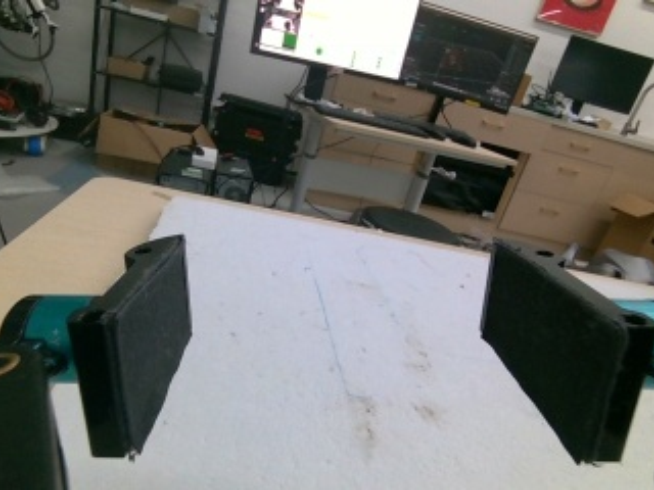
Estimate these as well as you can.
> Going by depth from the camera, is pixel (424, 180) the nearer one relative to pixel (278, 254)? (yes/no)
no
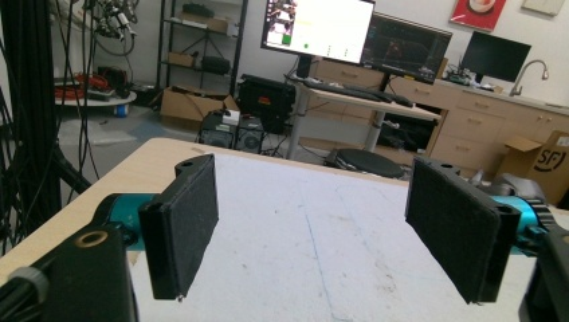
> Going by depth from the camera, is pixel (99, 126) the nearer one relative to pixel (281, 207)? (yes/no)
no
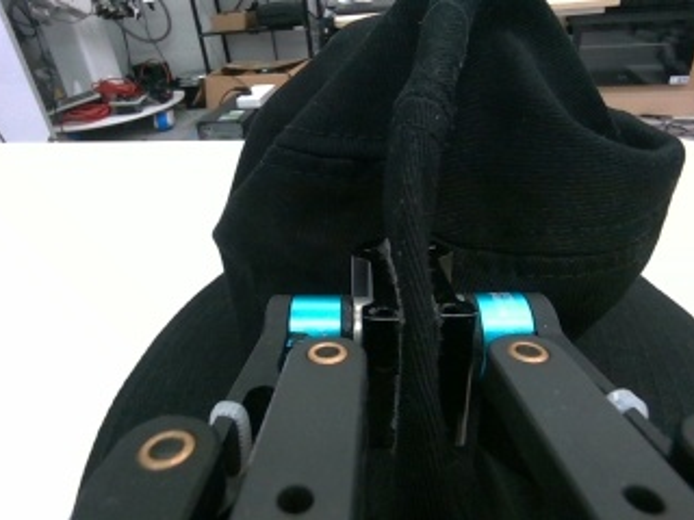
> Going by depth from the camera, is pixel (81, 42) the nearer one relative to pixel (374, 289)? (yes/no)
no
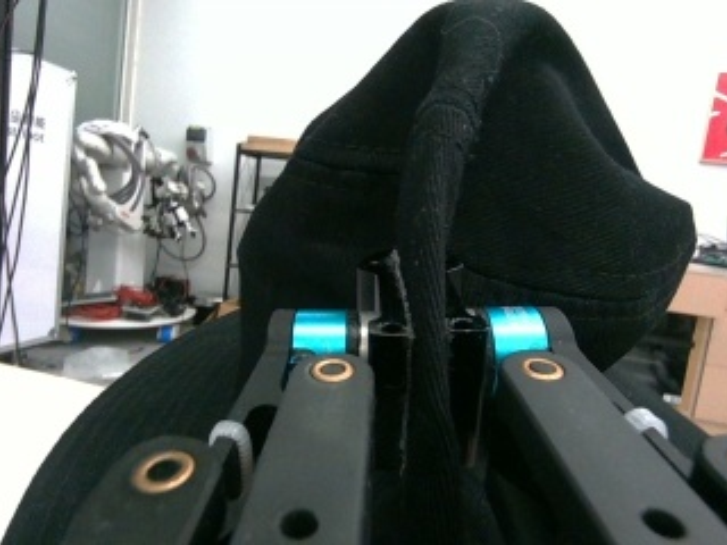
> Going by depth from the camera, is pixel (721, 253) the nearer one relative to pixel (430, 126)? (yes/no)
no
